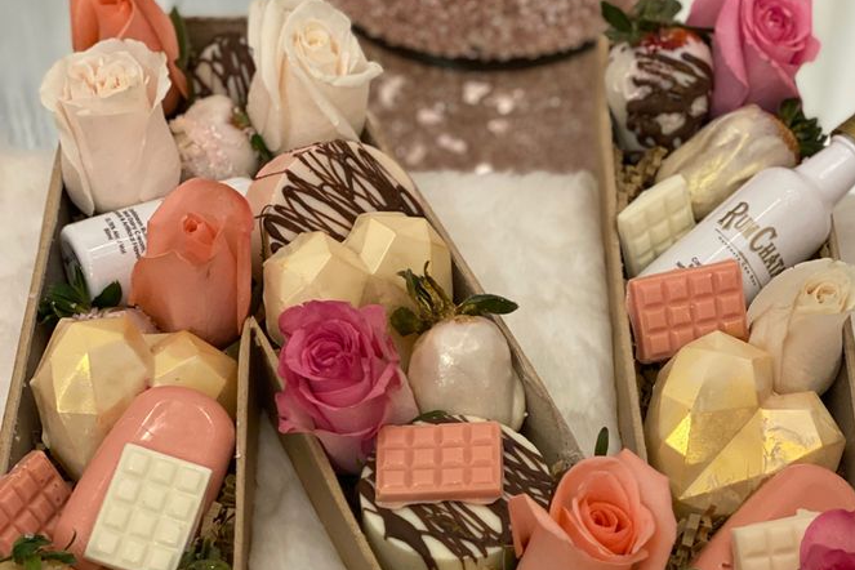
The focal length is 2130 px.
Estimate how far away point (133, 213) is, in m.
0.691
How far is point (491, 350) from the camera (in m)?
0.646
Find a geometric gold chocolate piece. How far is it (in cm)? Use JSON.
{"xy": [730, 426], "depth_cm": 65.0}
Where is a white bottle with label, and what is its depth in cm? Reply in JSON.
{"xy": [789, 204], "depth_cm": 69.0}
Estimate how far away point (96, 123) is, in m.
0.681
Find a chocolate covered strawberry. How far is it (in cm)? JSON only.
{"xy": [655, 75], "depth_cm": 73.1}
